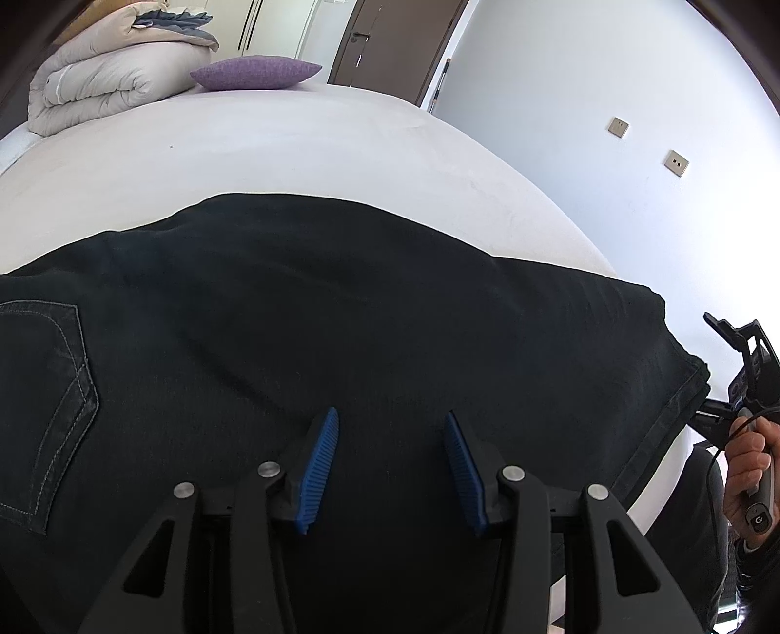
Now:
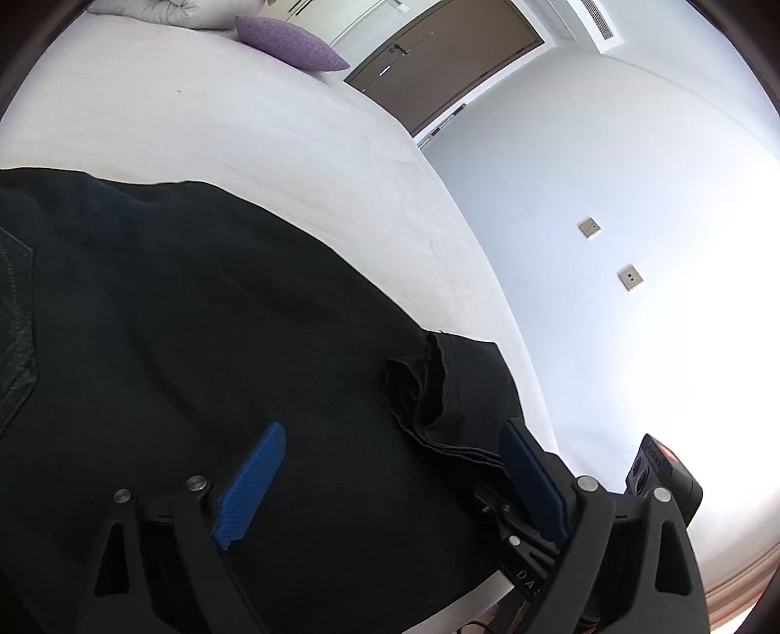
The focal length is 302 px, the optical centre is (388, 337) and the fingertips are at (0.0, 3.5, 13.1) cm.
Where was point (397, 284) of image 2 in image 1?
[451, 224]
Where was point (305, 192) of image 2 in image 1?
[326, 176]
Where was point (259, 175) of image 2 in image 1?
[275, 175]
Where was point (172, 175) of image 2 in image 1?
[190, 203]
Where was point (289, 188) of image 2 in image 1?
[309, 177]
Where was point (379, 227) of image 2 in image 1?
[411, 184]
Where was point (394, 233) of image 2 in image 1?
[429, 185]
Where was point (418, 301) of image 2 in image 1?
[477, 235]
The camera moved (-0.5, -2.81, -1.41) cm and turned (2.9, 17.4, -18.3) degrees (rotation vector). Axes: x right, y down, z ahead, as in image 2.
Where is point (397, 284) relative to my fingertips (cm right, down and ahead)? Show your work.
In image 1: (451, 224)
Lens distortion: too large to triangulate
Estimated depth ~ 28.7 cm
Right of the camera = (x - centre x) * depth / focal length = (397 - 388) * 28.7 / 302 = 0.9 cm
Down from the camera = (y - centre y) * depth / focal length = (284 - 337) * 28.7 / 302 = -5.0 cm
From the fingertips = (right, down, depth) - fingertips = (0.9, -5.0, 28.7) - (0.0, 3.5, 13.1) = (0.9, -8.5, 15.6) cm
Between the fingers? no
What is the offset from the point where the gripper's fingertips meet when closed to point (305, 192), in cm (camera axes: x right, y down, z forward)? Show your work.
In image 1: (326, 176)
Lens distortion: too large to triangulate
Estimated depth ~ 26.2 cm
Right of the camera ~ -8.1 cm
Down from the camera ~ -14.1 cm
From the fingertips = (right, down, depth) - fingertips = (-8.1, -14.1, 26.2) - (0.0, 3.5, 13.1) = (-8.1, -17.6, 13.1) cm
Between the fingers? no
